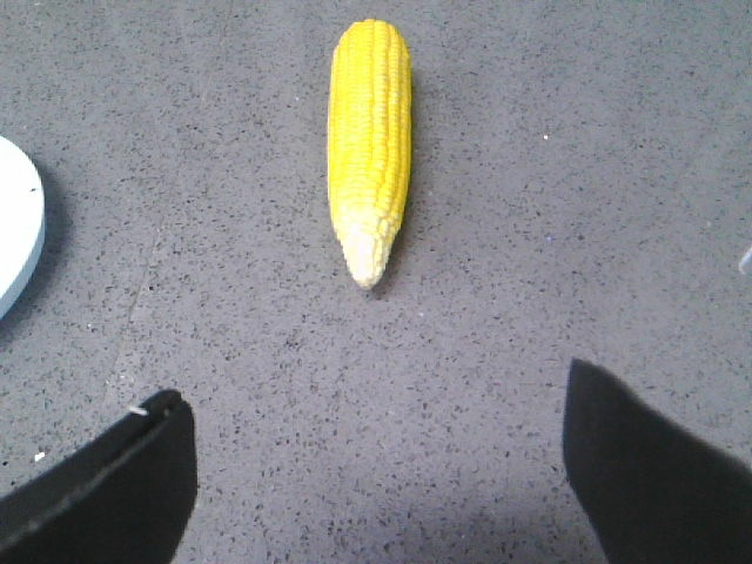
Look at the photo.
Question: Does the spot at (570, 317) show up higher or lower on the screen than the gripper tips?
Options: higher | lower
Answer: higher

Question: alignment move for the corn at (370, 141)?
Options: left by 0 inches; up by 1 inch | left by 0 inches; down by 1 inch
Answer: left by 0 inches; up by 1 inch

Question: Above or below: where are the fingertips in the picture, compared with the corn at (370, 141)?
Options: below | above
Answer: below

